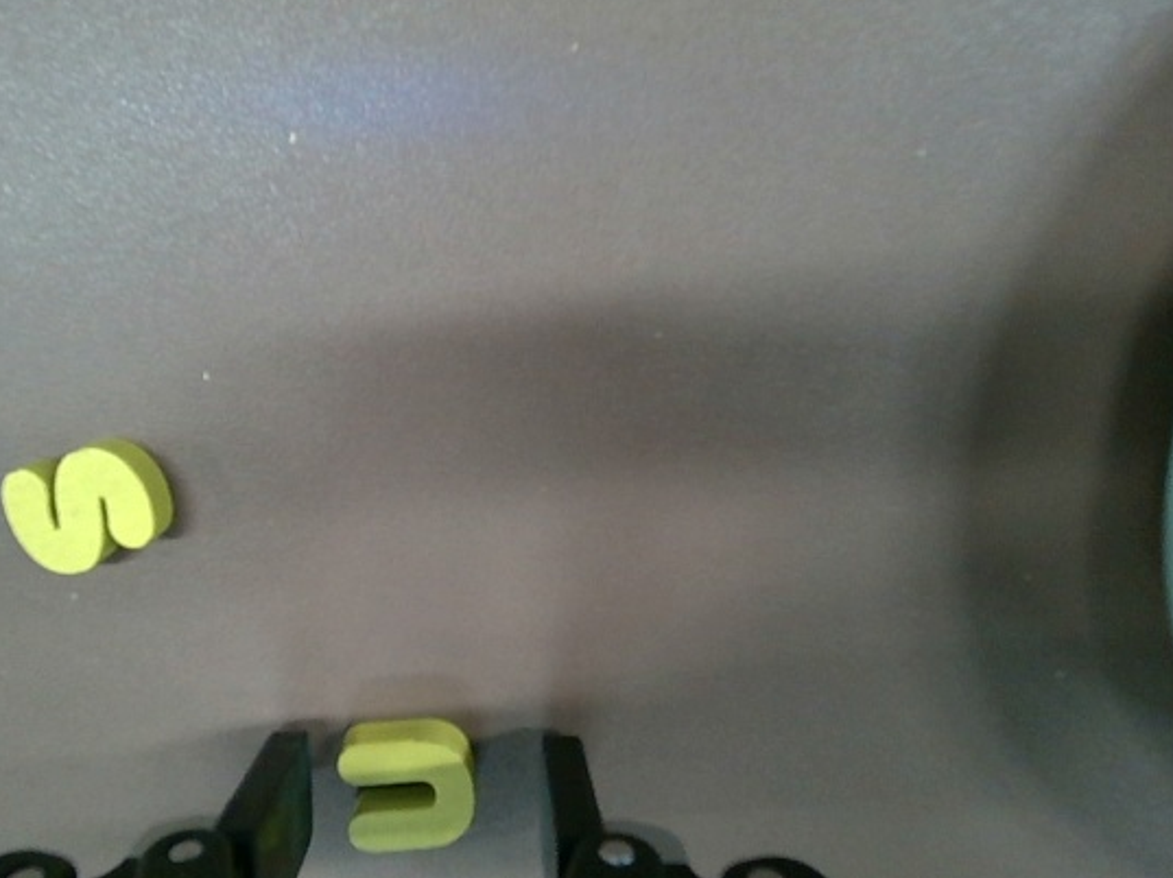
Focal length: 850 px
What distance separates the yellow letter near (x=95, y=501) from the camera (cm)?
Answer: 14.0
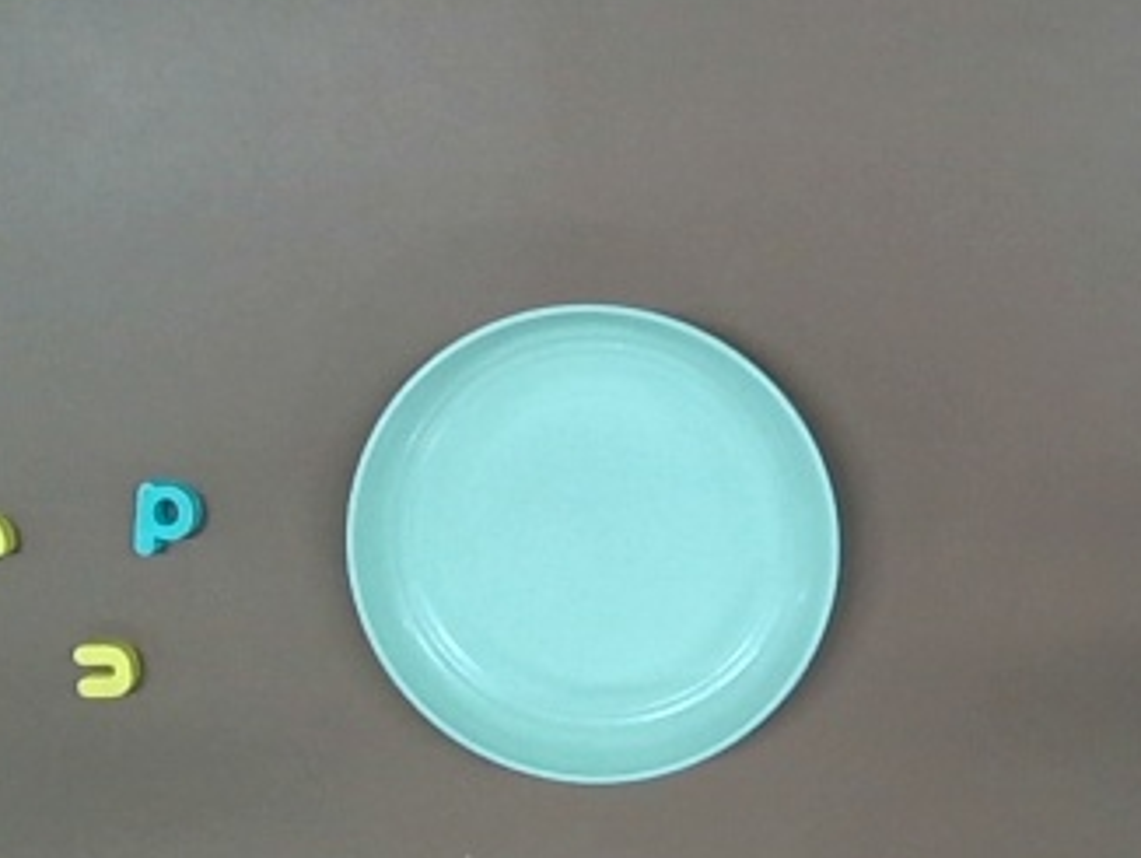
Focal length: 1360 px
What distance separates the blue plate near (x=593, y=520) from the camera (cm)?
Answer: 56.5
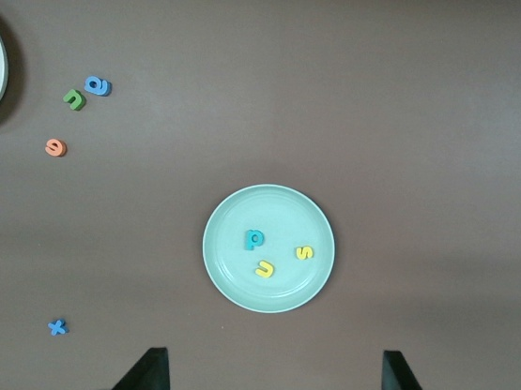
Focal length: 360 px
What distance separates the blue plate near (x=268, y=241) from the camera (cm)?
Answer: 56.3
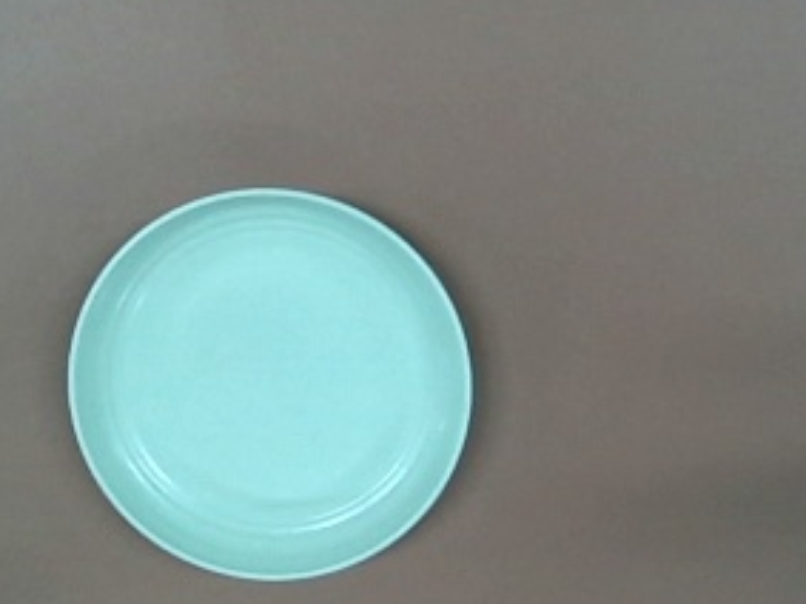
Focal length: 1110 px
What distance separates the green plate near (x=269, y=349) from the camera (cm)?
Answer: 56.0
